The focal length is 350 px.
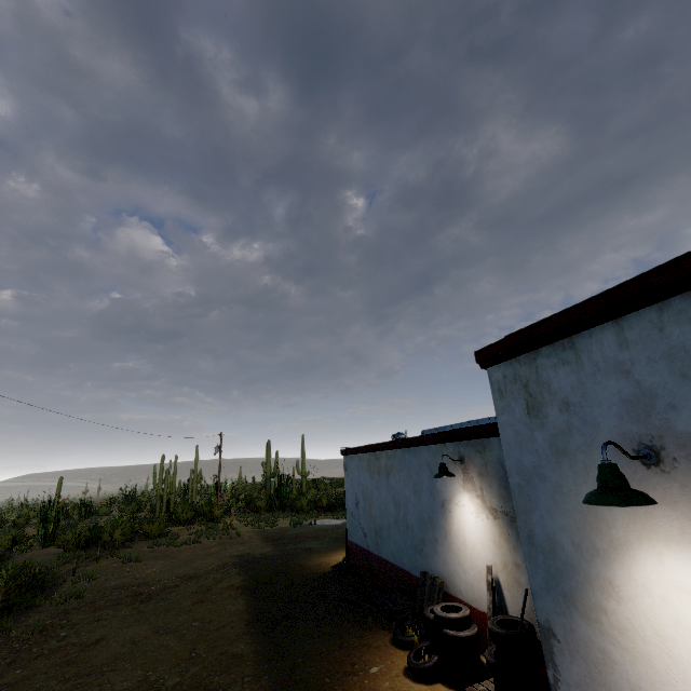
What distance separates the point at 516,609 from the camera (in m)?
5.95

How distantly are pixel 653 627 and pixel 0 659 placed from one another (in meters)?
13.3

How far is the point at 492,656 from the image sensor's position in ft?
17.3

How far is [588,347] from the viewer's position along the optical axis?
11.1 feet

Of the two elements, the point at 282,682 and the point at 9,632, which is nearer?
the point at 282,682

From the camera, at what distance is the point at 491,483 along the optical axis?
664 centimetres

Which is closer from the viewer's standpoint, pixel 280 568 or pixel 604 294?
pixel 604 294

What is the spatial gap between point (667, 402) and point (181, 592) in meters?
14.6

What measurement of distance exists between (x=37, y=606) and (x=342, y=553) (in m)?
11.3

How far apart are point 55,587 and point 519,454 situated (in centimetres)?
1959

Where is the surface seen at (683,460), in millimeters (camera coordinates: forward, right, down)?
(2643, 2589, 879)

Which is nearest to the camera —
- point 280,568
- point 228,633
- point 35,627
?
point 228,633

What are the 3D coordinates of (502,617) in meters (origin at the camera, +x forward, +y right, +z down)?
(5.62, 2.56, 4.42)

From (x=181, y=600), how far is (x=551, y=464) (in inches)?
486

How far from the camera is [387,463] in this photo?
10.8m

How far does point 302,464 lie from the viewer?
5688 cm

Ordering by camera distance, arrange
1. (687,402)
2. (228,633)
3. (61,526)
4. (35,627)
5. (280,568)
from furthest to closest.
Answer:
(61,526) > (280,568) > (35,627) > (228,633) > (687,402)

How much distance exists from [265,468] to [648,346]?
4064 cm

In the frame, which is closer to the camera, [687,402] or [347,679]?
[687,402]

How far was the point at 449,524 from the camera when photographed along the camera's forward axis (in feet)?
25.5

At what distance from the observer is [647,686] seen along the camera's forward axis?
279 cm

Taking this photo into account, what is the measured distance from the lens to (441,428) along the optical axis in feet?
43.9

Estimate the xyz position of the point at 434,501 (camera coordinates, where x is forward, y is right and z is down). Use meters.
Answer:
(8.35, 2.15, 3.77)
